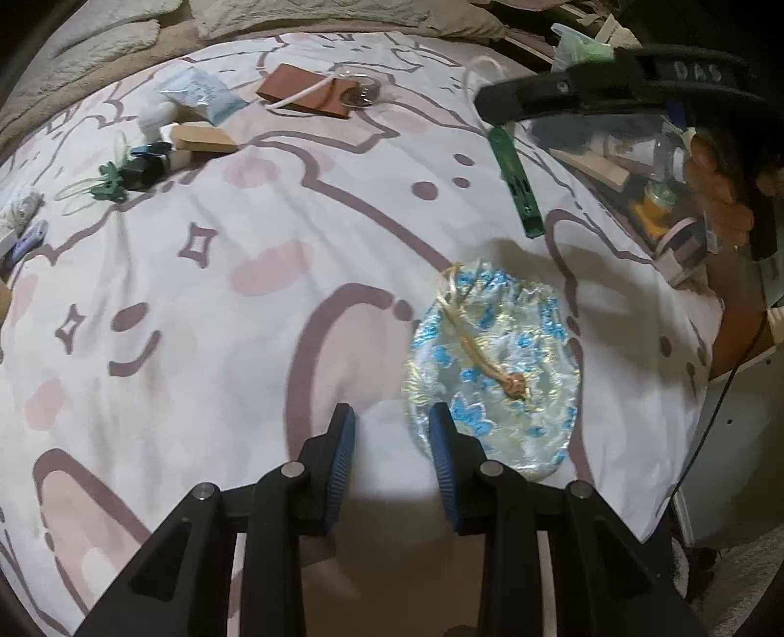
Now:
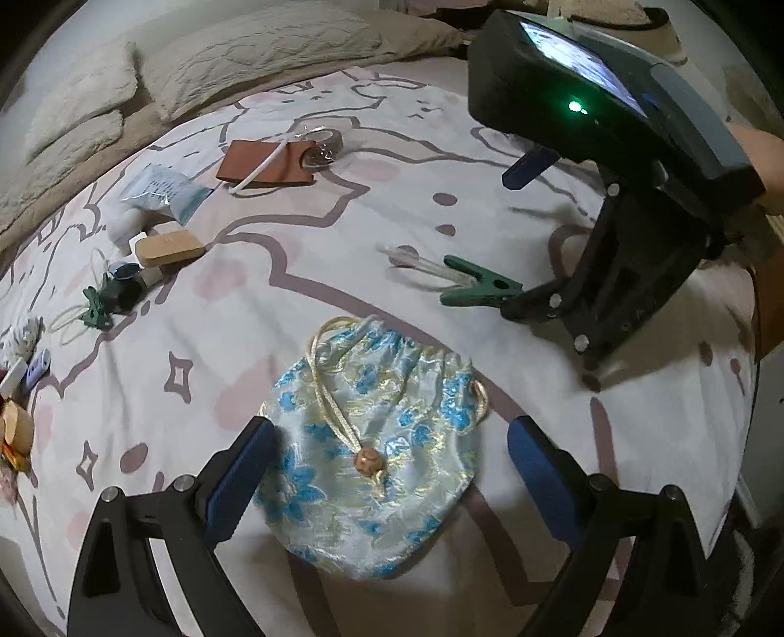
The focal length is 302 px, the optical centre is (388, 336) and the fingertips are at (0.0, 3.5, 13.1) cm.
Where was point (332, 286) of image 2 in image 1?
[360, 198]
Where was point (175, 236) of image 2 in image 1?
[209, 130]
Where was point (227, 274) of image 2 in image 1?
[259, 170]
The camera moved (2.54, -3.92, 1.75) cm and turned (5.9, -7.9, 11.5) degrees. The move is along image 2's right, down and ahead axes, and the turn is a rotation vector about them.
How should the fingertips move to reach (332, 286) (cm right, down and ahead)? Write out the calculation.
Same point in image 1: (360, 198)
Lens distortion: too large to triangulate
Depth ≈ 17.9 cm
Right of the camera = (x − centre x) × depth ÷ focal length = (332 − 388) × 17.9 ÷ 302 = -3.3 cm
Down from the camera = (y − centre y) × depth ÷ focal length = (286 − 336) × 17.9 ÷ 302 = -3.0 cm
From the fingertips = (right, down, depth) − fingertips = (-3.3, -3.0, 17.9) − (0.0, 3.5, 13.1) = (-3.3, -6.5, 4.8) cm
Would closing now pinch that exact spot? no
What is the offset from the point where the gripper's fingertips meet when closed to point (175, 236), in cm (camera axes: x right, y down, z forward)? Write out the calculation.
Same point in image 1: (209, 130)
Lens distortion: too large to triangulate
Depth ≈ 19.7 cm
Right of the camera ≈ -18.0 cm
Down from the camera ≈ -8.5 cm
From the fingertips = (right, down, depth) − fingertips = (-18.0, -8.5, 19.7) − (0.0, 3.5, 13.1) = (-18.0, -12.0, 6.6) cm
Would closing now pinch that exact spot? no
